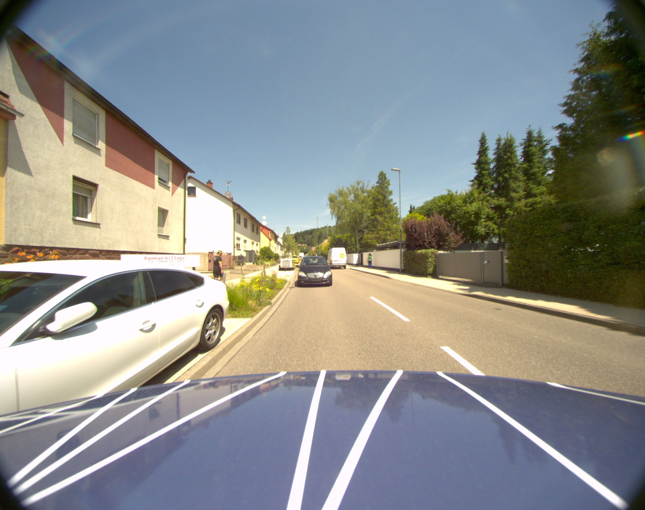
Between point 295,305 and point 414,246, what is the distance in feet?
36.7

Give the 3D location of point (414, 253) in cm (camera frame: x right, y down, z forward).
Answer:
(643, -30, 1594)

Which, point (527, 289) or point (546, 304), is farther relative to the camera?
point (527, 289)

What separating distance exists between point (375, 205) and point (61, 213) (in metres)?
27.1

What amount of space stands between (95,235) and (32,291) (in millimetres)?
8728

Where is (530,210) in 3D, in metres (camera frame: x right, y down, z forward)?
(15.84, -3.63, 17.35)

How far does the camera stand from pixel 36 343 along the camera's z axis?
1.47 m

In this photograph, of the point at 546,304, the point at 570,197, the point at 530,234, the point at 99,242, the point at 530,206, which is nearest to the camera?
the point at 546,304

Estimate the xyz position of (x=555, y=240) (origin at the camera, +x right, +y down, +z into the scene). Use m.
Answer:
(7.16, -0.51, 7.00)

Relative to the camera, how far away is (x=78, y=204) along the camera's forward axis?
8.20 metres

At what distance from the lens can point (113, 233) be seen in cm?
903

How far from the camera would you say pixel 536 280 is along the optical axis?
295 inches

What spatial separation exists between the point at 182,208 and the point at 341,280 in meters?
11.1

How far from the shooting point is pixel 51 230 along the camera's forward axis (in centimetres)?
679

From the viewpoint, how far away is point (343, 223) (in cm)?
3675

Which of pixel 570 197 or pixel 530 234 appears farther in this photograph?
pixel 570 197

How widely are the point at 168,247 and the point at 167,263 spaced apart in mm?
2850

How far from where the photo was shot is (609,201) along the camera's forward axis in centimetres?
565

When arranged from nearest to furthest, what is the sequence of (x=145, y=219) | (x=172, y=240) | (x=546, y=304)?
(x=546, y=304)
(x=145, y=219)
(x=172, y=240)

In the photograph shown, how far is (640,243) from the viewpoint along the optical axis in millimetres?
5219

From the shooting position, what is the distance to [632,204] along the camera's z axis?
205 inches

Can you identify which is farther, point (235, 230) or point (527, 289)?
point (235, 230)

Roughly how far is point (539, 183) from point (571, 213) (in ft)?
56.4
